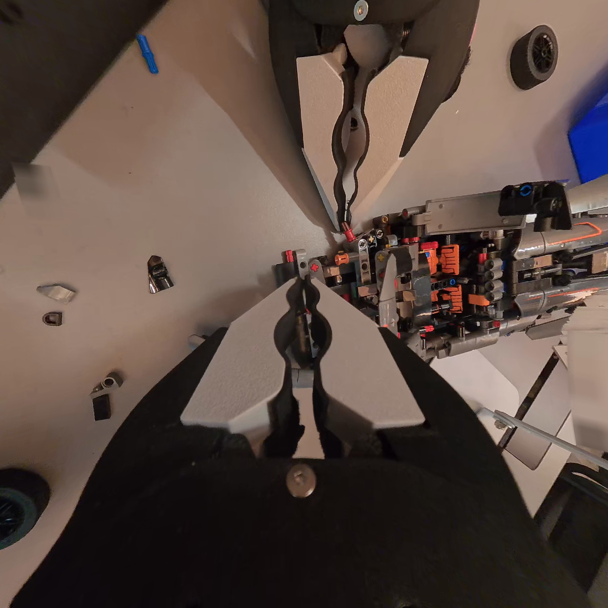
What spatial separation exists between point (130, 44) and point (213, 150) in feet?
0.21

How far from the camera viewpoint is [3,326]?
14.4 centimetres

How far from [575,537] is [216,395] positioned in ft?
4.35

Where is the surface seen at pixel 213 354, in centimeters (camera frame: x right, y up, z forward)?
(-2.9, -1.6, 8.3)

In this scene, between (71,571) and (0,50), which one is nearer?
(71,571)

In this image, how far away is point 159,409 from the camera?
66 mm

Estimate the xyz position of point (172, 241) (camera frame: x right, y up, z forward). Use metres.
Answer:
(-0.086, 0.041, 0.167)

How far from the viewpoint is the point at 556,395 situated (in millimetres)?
351

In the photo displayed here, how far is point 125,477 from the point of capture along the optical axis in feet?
0.17

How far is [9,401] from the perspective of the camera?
0.494 feet

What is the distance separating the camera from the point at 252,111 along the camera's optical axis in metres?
0.17

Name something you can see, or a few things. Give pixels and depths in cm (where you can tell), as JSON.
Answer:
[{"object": "dark subassembly", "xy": [302, 332]}, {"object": "loose black tyre", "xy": [535, 57], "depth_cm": 23.0}]

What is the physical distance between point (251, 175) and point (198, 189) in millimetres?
37

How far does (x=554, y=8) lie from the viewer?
241 millimetres

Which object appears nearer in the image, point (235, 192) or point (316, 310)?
point (316, 310)

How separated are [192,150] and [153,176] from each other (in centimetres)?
2.9

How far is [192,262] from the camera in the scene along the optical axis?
6.80 inches
